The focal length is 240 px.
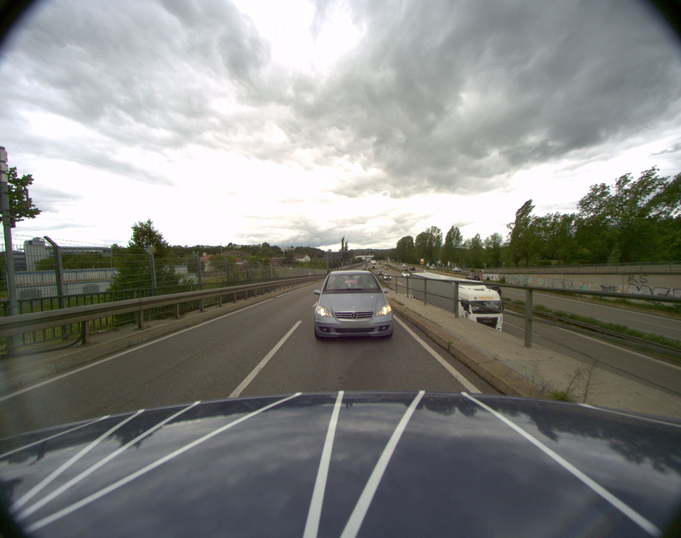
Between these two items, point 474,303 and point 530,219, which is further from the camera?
point 530,219

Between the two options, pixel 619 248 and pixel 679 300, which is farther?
pixel 619 248

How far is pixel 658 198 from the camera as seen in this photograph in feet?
119

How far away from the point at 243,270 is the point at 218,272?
2851 mm

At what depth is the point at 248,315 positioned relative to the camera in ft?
30.9

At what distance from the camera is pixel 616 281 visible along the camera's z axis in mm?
30414

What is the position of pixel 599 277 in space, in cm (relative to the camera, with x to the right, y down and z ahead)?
(3504, 75, 3249)

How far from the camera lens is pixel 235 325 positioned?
778 centimetres

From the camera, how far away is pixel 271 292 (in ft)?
55.9

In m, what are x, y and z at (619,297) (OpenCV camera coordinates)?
(34.97, 3.26, 30.10)

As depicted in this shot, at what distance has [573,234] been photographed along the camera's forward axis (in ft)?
148

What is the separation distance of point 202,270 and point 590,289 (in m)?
47.3

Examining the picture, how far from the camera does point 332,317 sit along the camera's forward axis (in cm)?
502

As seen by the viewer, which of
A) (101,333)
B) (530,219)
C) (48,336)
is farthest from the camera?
(530,219)

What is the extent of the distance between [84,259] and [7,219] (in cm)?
188

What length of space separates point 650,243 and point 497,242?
40.3 metres

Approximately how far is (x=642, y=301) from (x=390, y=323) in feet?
134

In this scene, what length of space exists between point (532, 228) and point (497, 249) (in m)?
27.6

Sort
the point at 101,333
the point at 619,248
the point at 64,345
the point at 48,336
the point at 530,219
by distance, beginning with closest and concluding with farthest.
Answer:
the point at 48,336, the point at 64,345, the point at 101,333, the point at 619,248, the point at 530,219

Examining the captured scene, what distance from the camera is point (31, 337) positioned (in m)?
3.96

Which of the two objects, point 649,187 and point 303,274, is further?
point 649,187

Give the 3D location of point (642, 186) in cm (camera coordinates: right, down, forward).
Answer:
(4894, -1387, 3895)

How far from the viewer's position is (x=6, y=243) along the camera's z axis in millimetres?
4215
